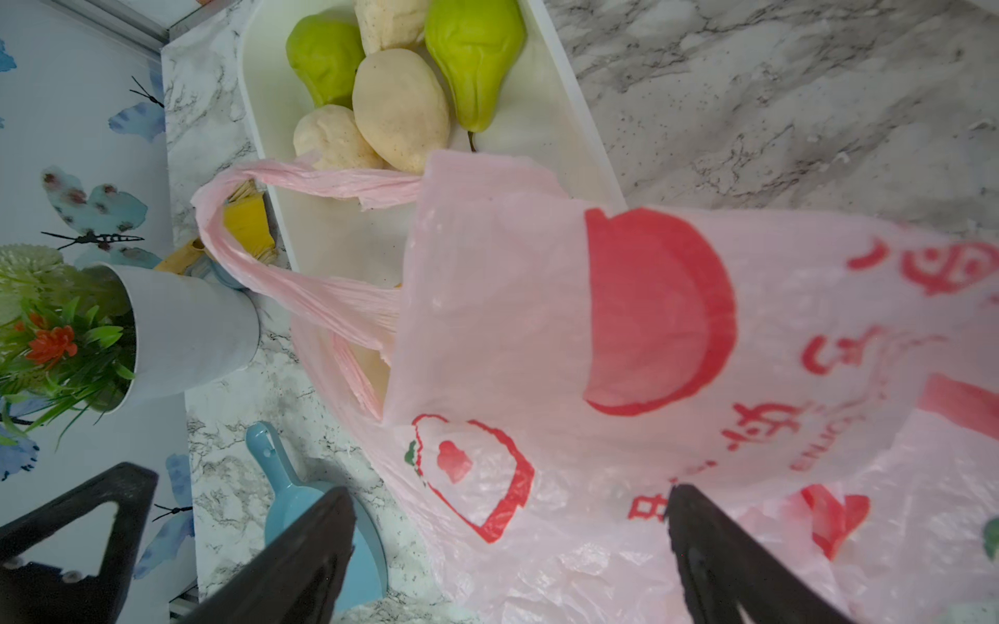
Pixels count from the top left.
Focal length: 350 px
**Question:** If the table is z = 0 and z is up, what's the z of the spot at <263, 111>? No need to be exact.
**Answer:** 6cm

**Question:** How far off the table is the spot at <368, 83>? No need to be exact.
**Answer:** 7cm

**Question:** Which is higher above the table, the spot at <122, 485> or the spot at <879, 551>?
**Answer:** The spot at <122, 485>

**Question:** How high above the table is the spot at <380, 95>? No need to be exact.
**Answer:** 7cm

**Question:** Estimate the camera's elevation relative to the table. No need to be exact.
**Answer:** 28cm

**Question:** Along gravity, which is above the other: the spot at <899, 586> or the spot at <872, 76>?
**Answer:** The spot at <899, 586>

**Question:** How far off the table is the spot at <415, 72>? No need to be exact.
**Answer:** 6cm

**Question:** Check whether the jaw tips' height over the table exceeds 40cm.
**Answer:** No

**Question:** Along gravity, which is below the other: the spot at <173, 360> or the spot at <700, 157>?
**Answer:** The spot at <700, 157>

